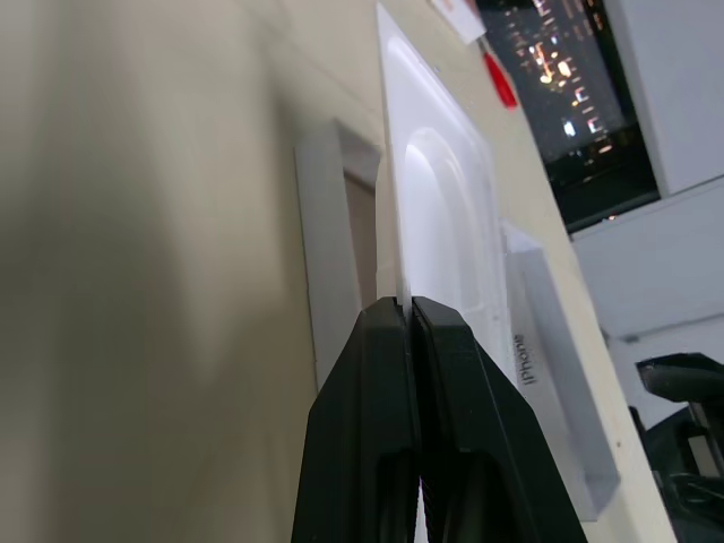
Which one is deeper in the image, the point at 209,180 or the point at 128,162? Answer in JSON.
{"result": "point at 209,180"}
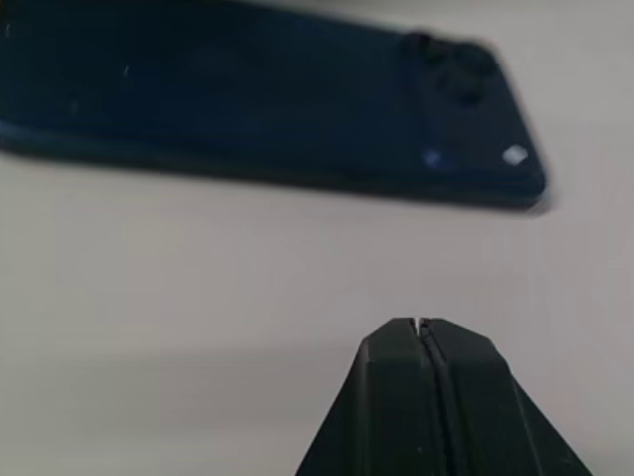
Which one is deeper in the image, the point at 488,434 or the point at 468,193? Answer in JSON.
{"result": "point at 468,193"}
